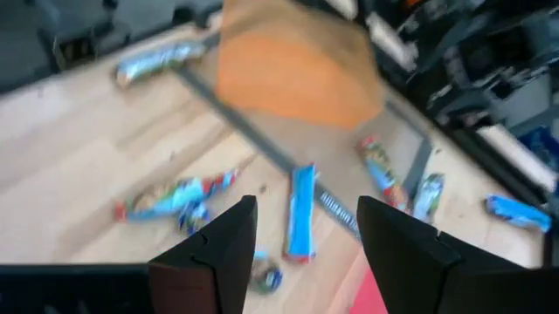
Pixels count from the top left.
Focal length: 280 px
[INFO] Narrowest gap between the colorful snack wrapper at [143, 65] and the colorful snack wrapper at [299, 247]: 21.1 cm
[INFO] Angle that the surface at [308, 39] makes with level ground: 83 deg
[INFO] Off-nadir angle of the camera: 35 deg
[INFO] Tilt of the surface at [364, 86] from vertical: 3 deg
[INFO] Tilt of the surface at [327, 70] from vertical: 87 deg
